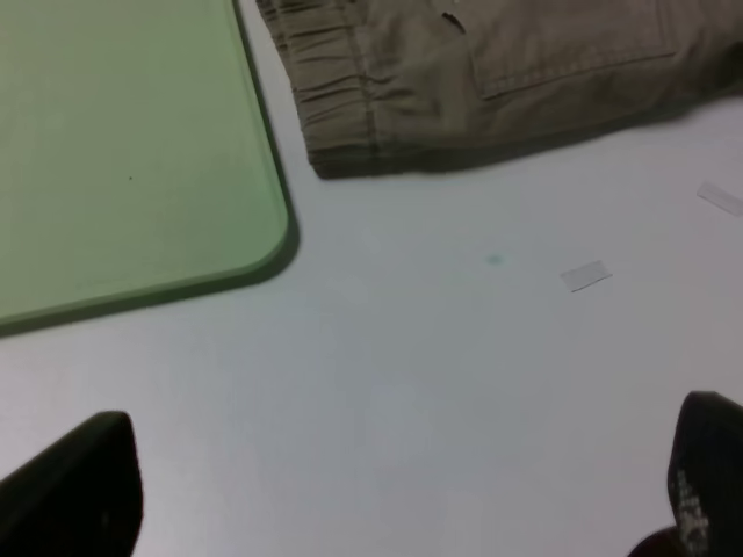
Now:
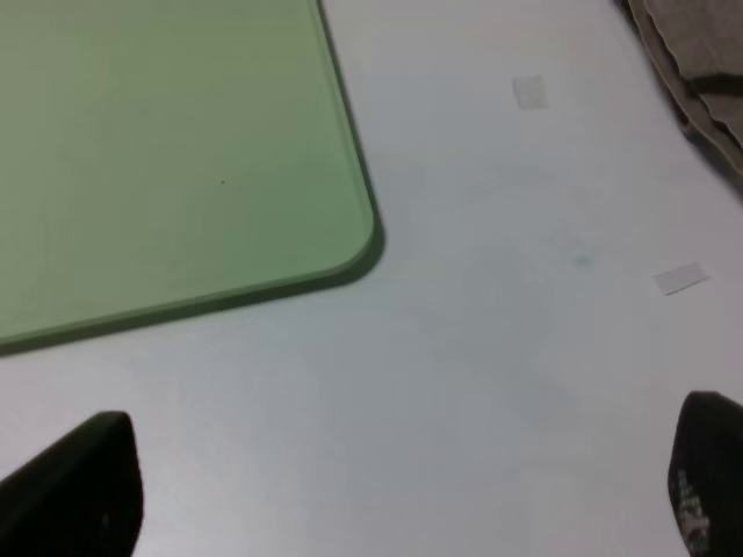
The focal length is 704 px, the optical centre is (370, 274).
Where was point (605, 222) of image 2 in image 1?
[515, 221]
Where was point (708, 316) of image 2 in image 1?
[610, 312]
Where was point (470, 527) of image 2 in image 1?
[381, 522]
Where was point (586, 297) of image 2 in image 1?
[496, 294]
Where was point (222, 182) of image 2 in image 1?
[131, 176]
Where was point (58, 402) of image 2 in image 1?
out of view
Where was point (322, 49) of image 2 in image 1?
[237, 43]
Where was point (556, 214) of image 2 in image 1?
[469, 213]
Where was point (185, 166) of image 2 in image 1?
[91, 159]
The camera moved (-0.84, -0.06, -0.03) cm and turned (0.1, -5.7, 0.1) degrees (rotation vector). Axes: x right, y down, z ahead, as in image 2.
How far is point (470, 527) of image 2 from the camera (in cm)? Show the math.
Same point in image 1: (381, 522)
Lens distortion: small
With the camera's turn undone = (381, 522) rotated by (-0.1, 5.7, -0.1) degrees = (452, 525)
Shift in x = 452 - 470 = -18 px
Pixels from centre = 452 - 370 = 82 px
Depth = (focal length × move right - pixels from centre × move ahead) / shift = (704 × (-0.84) - 82 × (-0.03)) / (-18) = (-591.36 - (-2.46)) / (-18) = -588.9 / (-18) = 32.7 cm
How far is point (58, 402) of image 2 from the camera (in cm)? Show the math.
Same point in image 1: out of view, so can't triangulate
Estimated depth ≈ 37.1 cm
